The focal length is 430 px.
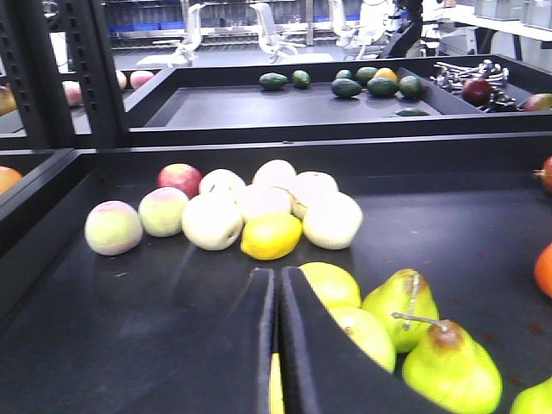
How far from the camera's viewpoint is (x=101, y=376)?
43.3 cm

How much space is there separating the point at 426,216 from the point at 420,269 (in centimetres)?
15.2

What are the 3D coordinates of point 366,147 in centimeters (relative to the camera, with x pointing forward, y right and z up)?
(81.2, 17.9, 8.7)

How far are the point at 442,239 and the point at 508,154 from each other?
0.30 m

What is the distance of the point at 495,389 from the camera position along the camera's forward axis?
13.69 inches

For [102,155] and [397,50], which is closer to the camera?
[102,155]

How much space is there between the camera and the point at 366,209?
722mm

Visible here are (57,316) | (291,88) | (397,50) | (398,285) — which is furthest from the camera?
(397,50)

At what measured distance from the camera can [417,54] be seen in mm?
2411

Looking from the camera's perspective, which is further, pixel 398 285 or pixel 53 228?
pixel 53 228

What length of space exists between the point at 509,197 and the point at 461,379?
1.589 ft

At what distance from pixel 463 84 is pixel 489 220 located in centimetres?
81.9

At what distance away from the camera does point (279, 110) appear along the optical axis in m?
1.27

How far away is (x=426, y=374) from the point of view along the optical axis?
0.35 m

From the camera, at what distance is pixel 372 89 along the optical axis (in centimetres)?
135.5

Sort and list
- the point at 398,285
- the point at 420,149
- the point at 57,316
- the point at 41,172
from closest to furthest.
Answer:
the point at 398,285 → the point at 57,316 → the point at 41,172 → the point at 420,149

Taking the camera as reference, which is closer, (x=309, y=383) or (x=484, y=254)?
(x=309, y=383)

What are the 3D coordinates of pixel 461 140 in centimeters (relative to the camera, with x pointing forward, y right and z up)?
(80.1, 35.3, 10.0)

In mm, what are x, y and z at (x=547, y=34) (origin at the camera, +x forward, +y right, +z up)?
(2023, 1295, 754)

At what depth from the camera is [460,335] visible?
34.9cm

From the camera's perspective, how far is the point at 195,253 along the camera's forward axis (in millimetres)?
625

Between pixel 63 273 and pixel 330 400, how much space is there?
61.2 cm

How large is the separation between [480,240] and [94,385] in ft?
1.73
